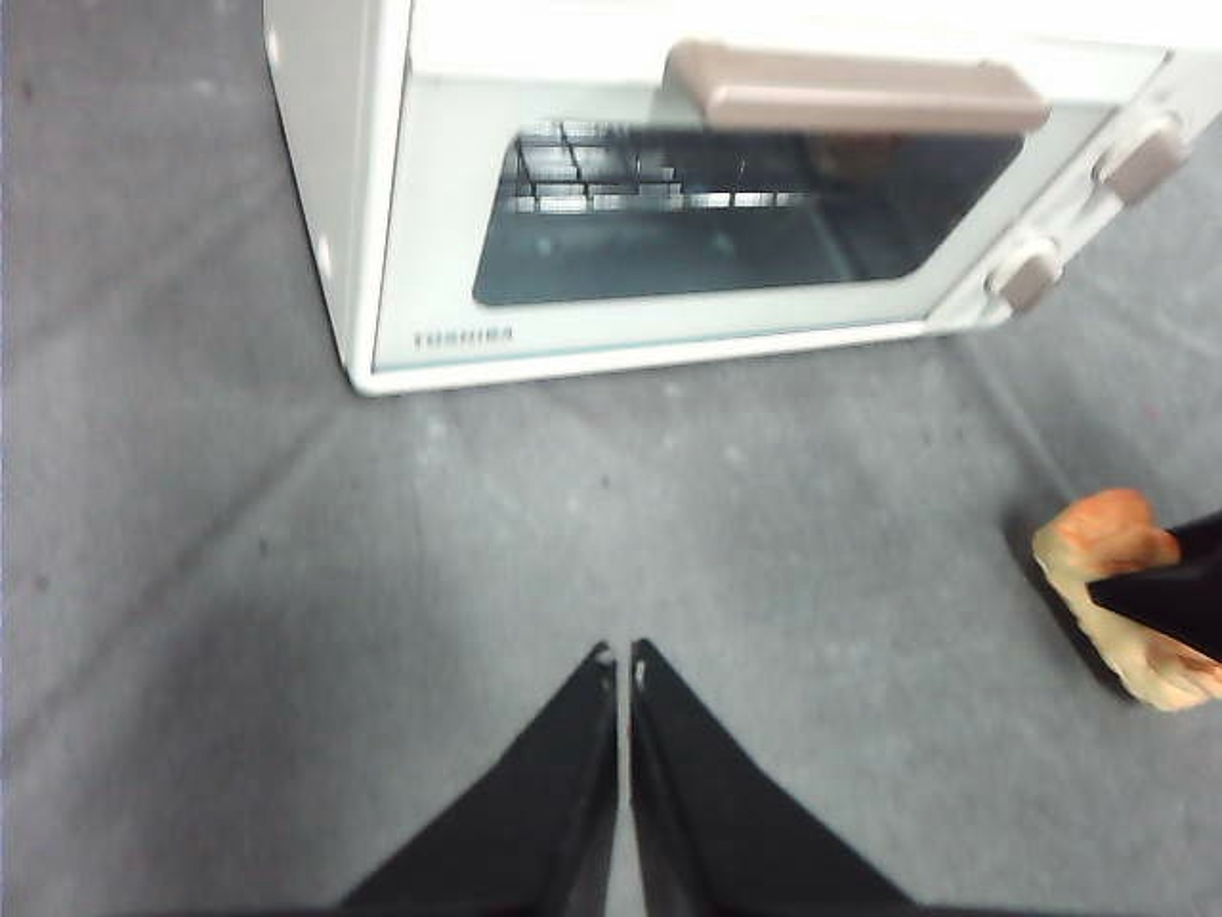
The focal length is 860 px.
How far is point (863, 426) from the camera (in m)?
0.462
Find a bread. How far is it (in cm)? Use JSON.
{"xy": [1098, 533], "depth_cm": 40.4}
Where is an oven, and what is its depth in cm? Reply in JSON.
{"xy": [438, 230], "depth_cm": 28.3}
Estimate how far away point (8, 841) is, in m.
0.259
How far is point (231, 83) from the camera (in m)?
0.450
